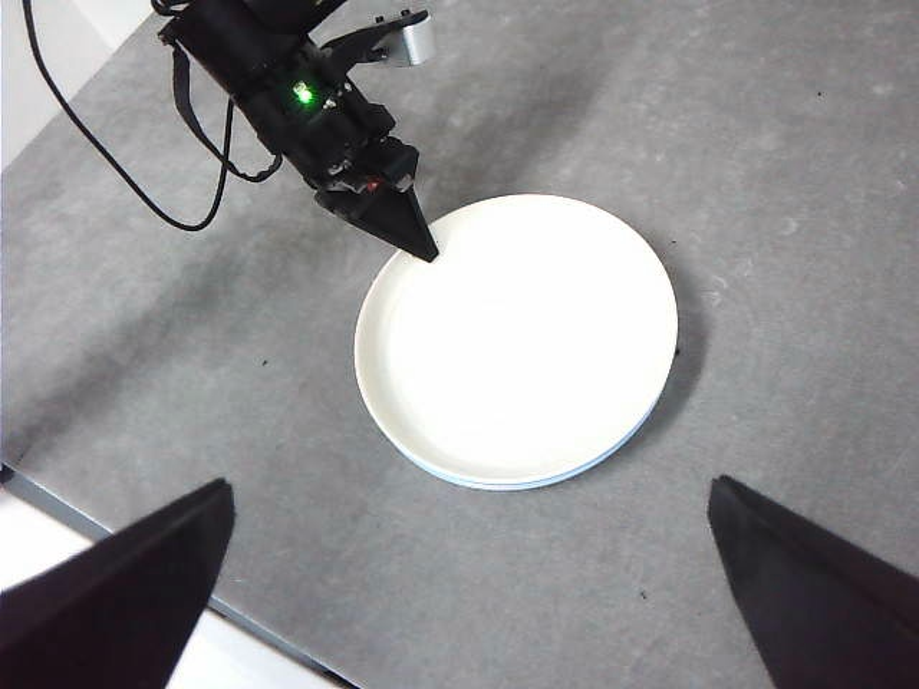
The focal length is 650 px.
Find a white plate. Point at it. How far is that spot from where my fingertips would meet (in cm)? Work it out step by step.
Where the fingertips would meet: pixel (476, 497), depth ≈ 12.3 cm
White plate: pixel (514, 355), depth ≈ 43.2 cm
Ahead = object depth − fingertip depth = 43.2 − 12.3 = 30.9 cm
Right of the fingertips ≈ 2.8 cm
Down from the fingertips ≈ -2.1 cm
Total distance = √(ahead² + right² + down²) = √(30.9² + 2.8² + (-2.1)²) = 31.1 cm
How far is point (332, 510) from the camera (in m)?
0.42
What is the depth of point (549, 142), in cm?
52.7
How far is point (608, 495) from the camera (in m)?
0.38
